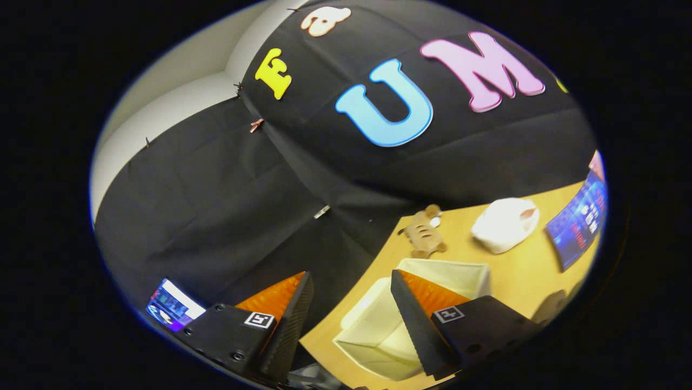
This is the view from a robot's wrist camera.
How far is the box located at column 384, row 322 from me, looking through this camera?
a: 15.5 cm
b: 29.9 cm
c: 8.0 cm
b
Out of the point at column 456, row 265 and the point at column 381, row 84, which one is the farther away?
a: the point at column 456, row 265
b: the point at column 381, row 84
b
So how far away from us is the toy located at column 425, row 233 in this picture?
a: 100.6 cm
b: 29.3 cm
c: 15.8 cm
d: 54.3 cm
d
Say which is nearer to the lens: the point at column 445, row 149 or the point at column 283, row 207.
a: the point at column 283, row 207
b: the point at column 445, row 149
b
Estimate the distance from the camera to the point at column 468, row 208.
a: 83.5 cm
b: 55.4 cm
b
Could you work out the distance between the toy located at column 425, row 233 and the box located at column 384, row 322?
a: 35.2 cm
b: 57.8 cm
a
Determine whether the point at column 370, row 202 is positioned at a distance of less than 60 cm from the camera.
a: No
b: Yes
a
